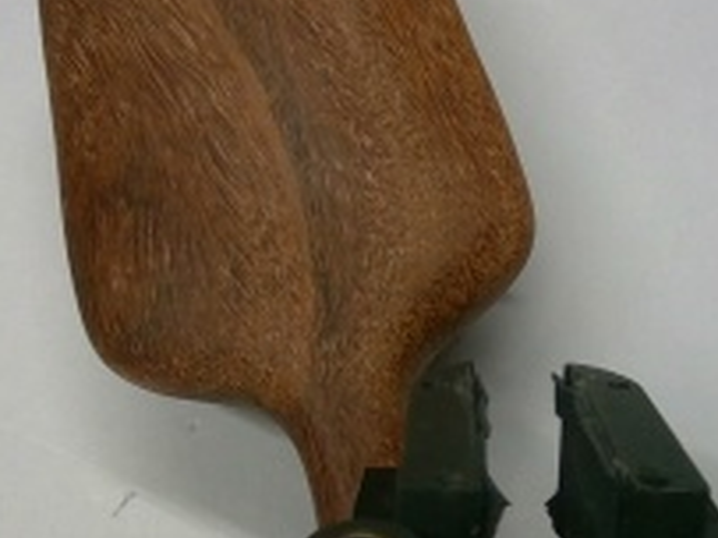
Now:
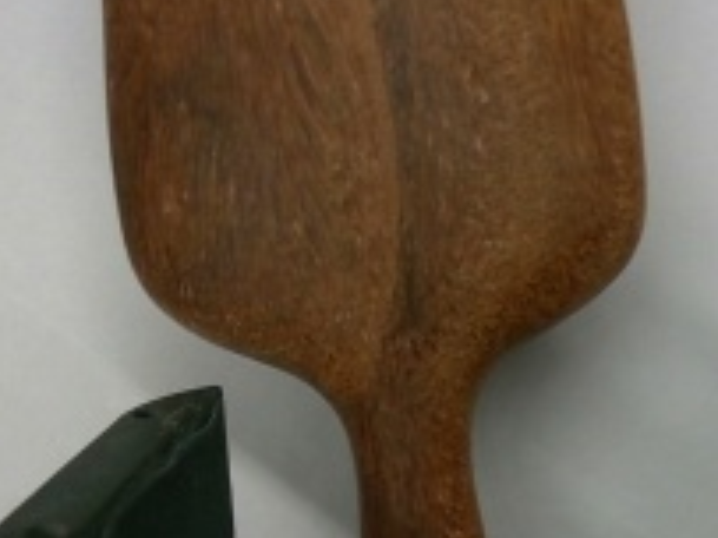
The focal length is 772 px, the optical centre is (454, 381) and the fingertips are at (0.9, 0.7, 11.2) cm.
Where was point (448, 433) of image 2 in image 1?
[384, 421]
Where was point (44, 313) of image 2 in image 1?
[30, 433]
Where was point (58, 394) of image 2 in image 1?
[43, 501]
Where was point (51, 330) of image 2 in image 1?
[36, 447]
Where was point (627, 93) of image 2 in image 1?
[495, 123]
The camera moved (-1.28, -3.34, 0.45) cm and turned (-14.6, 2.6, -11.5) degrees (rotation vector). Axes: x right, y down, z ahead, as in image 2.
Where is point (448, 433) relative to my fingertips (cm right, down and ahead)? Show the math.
Match in image 1: (384, 421)
Lens distortion: small
Without the rotation = (384, 421) rotated by (14.6, -2.6, 11.5) degrees = (360, 204)
Disparity in y = 204 - 433 = -229 px
Pixels from centre = 204 - 381 = -177 px
Depth = (focal length * move down - pixels from centre * move ahead) / disparity = (772 * (-3.34) - (-177) * 0.45) / (-229) = (-2578.48 - (-79.65)) / (-229) = -2498.83 / (-229) = 10.9 cm
Right of the camera = (x - centre x) * depth / focal length = (448 - 454) * 10.9 / 772 = -0.1 cm
Down from the camera = (y - centre y) * depth / focal length = (433 - 381) * 10.9 / 772 = 0.7 cm
From the fingertips = (right, down, depth) - fingertips = (-0.1, 0.7, 10.9) - (0.9, 0.7, 11.2) = (-1.0, 0.0, -0.3) cm
Would the fingertips close on that exact spot? yes
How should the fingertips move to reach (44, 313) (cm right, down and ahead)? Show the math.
Match in image 1: (30, 433)
Lens distortion: small
Without the rotation = (30, 433) rotated by (14.6, -2.6, 11.5) degrees = (-12, 139)
Disparity in y = 139 - 313 = -174 px
Pixels from centre = 139 - 381 = -242 px
Depth = (focal length * move down - pixels from centre * move ahead) / disparity = (772 * (-3.34) - (-242) * 0.45) / (-174) = (-2578.48 - (-108.9)) / (-174) = -2469.58 / (-174) = 14.2 cm
Right of the camera = (x - centre x) * depth / focal length = (44 - 454) * 14.2 / 772 = -7.5 cm
Down from the camera = (y - centre y) * depth / focal length = (313 - 381) * 14.2 / 772 = -1.3 cm
From the fingertips = (right, down, depth) - fingertips = (-7.5, -1.3, 14.2) - (0.9, 0.7, 11.2) = (-8.4, -2.0, 3.0) cm
Would the fingertips close on that exact spot? no
